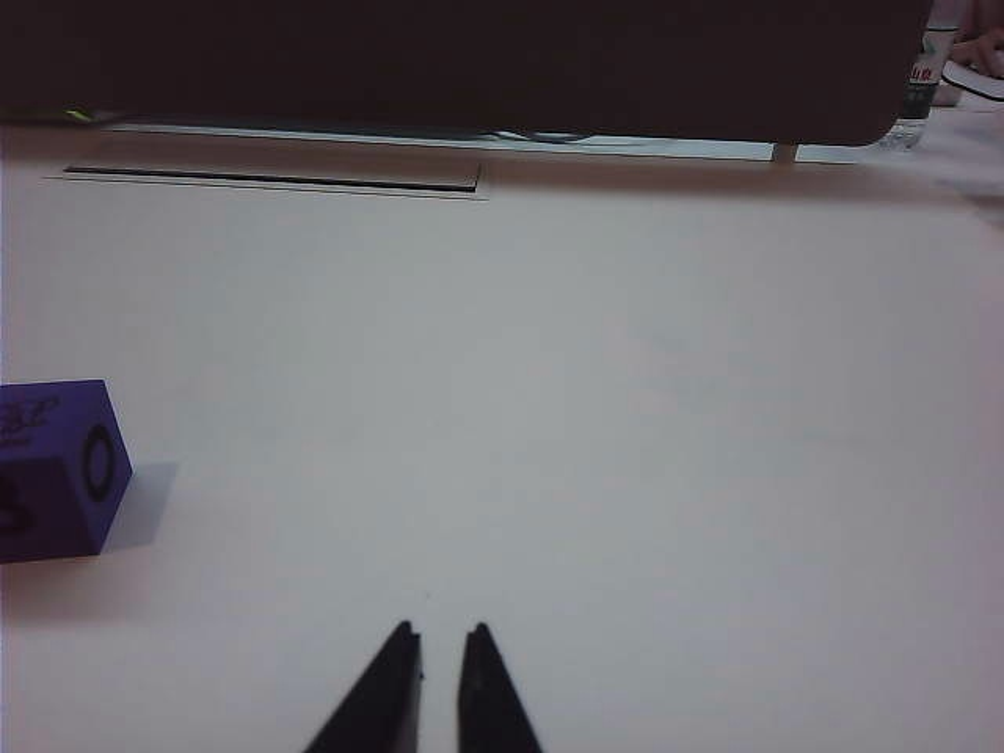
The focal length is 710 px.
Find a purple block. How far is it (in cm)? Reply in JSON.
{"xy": [55, 468], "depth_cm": 25.3}
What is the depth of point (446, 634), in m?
0.252
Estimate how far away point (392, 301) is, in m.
0.451
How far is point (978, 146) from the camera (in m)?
0.807
